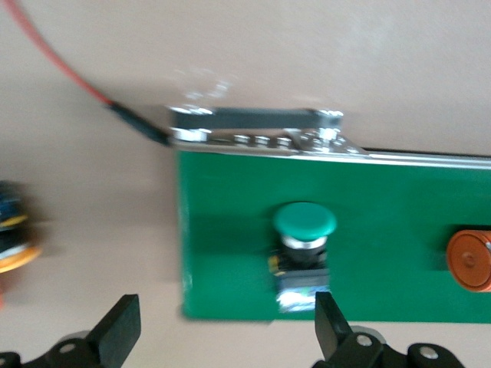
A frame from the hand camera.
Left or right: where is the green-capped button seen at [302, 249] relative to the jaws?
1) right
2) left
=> 1)
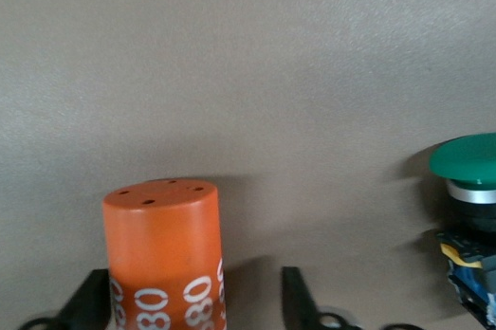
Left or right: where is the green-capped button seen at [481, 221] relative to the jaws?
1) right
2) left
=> 1)
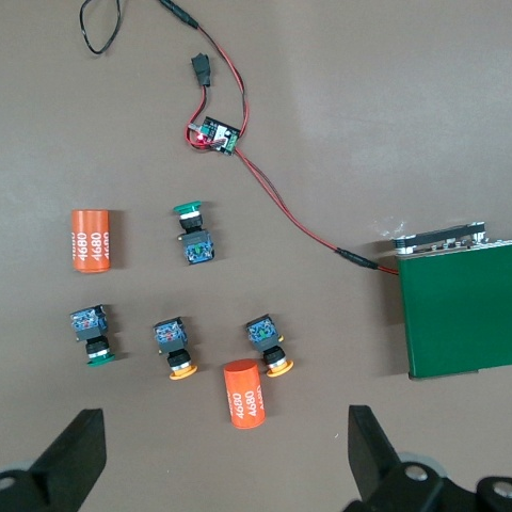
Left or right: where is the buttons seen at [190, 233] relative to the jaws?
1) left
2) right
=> 1)
